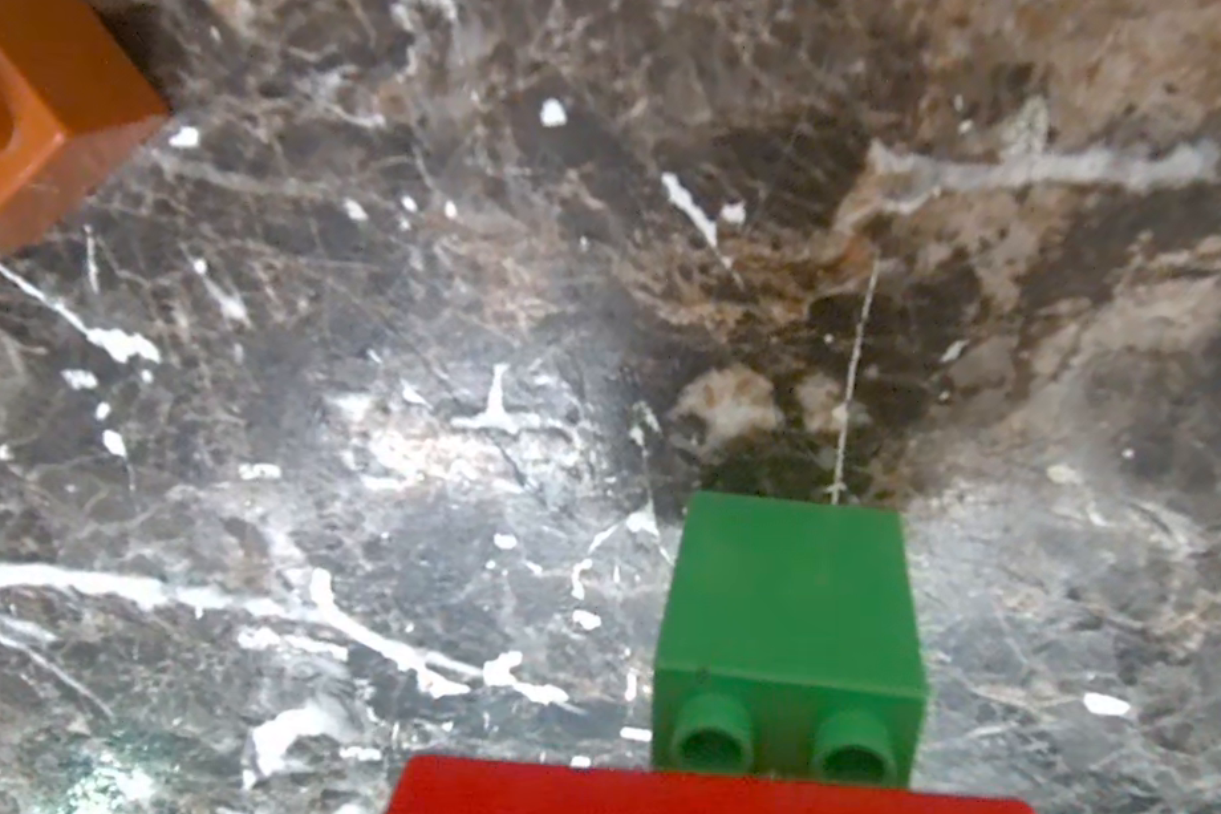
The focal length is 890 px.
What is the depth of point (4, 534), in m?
0.15
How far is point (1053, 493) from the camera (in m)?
0.13
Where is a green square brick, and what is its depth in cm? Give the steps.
Location: (786, 692)
Edges: (661, 628), (919, 648)
Apparent size = √((919 − 661)² + (648 − 628)²) = 259 px
True size ≈ 3.2 cm
Depth = focal length × true size / apparent size = 890 × 3.2 / 259 = 11.0 cm
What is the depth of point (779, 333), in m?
0.12
